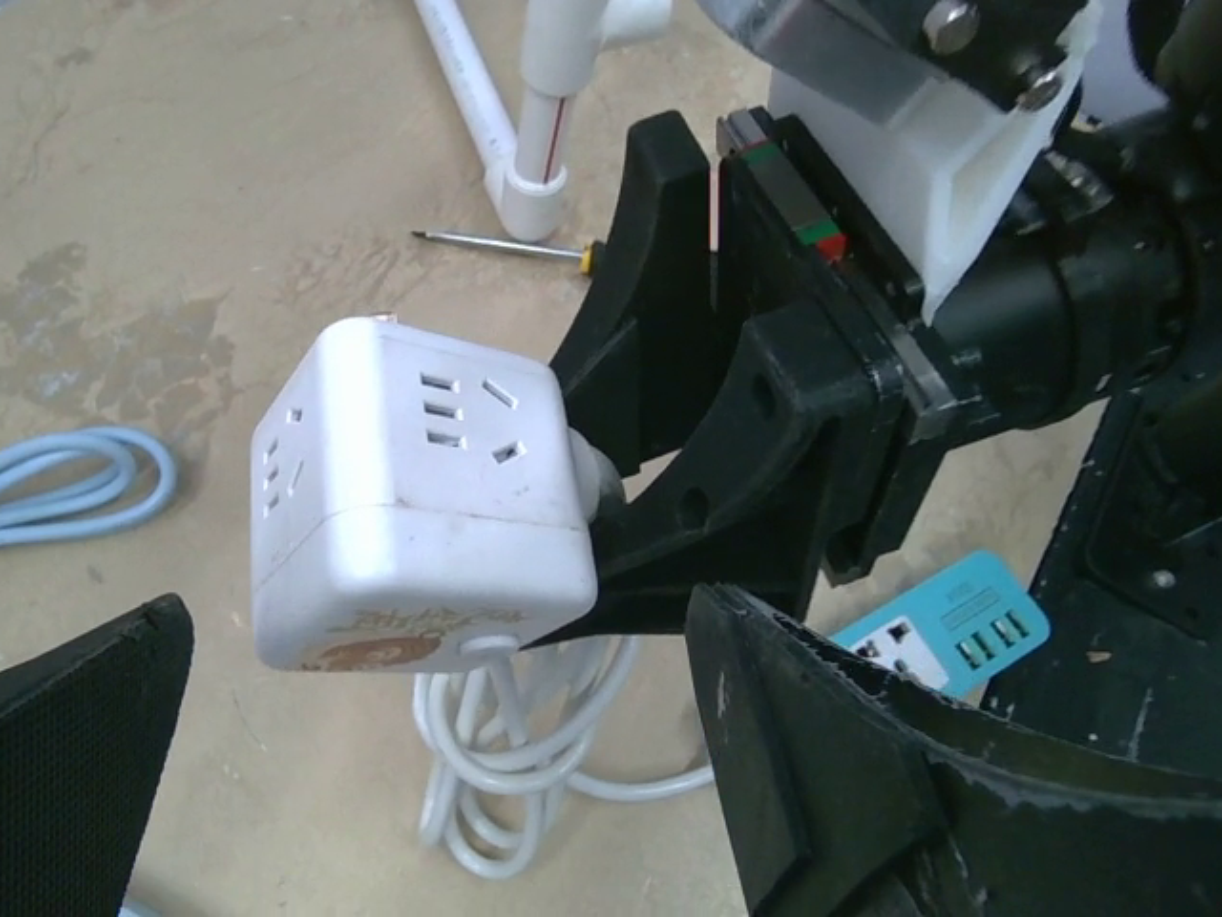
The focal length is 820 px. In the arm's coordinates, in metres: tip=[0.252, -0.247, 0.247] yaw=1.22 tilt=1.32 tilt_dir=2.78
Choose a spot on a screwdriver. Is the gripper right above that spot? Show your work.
Screwdriver: at (569, 253)
Spot straight below the gripper: (451, 600)
Offset right in the picture ≈ 0.062 m
Offset up in the picture ≈ 0.276 m
Picture right, in the arm's axes = (cos(yaw), sin(yaw)) = (cos(1.22), sin(1.22)) = (0.344, 0.939)
Picture up, in the arm's axes = (-sin(yaw), cos(yaw)) = (-0.939, 0.344)
Move = offset right · picture right + offset up · picture up = 0.062 · (0.344, 0.939) + 0.276 · (-0.939, 0.344) = (-0.238, 0.153) m
Goal = tip + move = (0.252, -0.247) + (-0.238, 0.153) = (0.014, -0.094) m
Distance to move = √((-0.238)² + 0.153²) = 0.283 m
Lined up (within 0.02 m)? 0.283 ≥ 0.02, so no
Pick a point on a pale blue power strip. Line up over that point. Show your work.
Pale blue power strip: at (963, 625)
Spot straight below the gripper: (451, 600)
Offset right in the picture ≈ 0.233 m
Offset up in the picture ≈ 0.059 m (measured parallel to the ground, though from here the point appears below the landing spot)
Picture right, in the arm's axes = (cos(yaw), sin(yaw)) = (cos(1.22), sin(1.22)) = (0.344, 0.939)
Picture up, in the arm's axes = (-sin(yaw), cos(yaw)) = (-0.939, 0.344)
Move = offset right · picture right + offset up · picture up = 0.233 · (0.344, 0.939) + 0.059 · (-0.939, 0.344) = (0.025, 0.239) m
Goal = tip + move = (0.252, -0.247) + (0.025, 0.239) = (0.277, -0.008) m
Distance to move = √(0.025² + 0.239²) = 0.240 m
Lined up already (within 0.02 m)? 0.240 ≥ 0.02, so no
